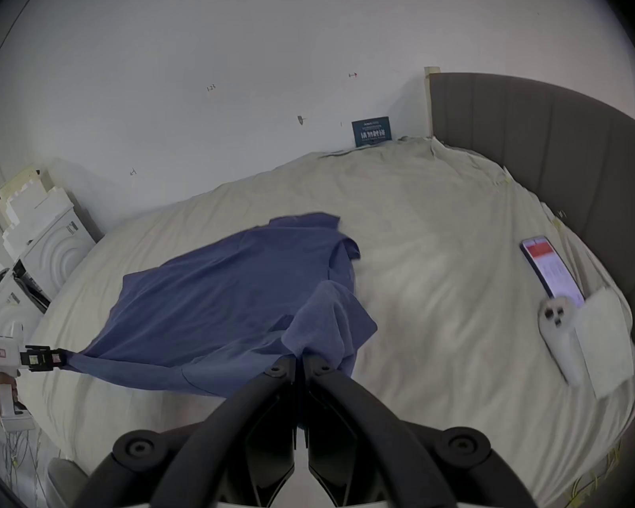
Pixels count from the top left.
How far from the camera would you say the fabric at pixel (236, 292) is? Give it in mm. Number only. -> 348
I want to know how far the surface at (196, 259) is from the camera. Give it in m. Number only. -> 0.415
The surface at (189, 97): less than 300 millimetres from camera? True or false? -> false
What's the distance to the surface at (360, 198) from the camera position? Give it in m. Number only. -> 0.538
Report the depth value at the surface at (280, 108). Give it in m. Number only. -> 0.845
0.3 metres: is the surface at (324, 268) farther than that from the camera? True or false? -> true
